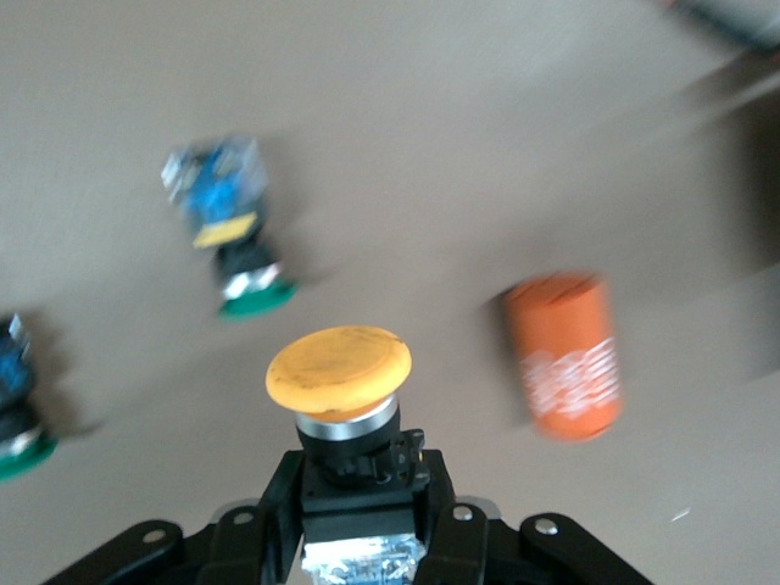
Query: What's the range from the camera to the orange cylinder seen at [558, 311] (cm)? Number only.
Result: 22.6
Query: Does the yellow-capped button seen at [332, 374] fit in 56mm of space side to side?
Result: yes
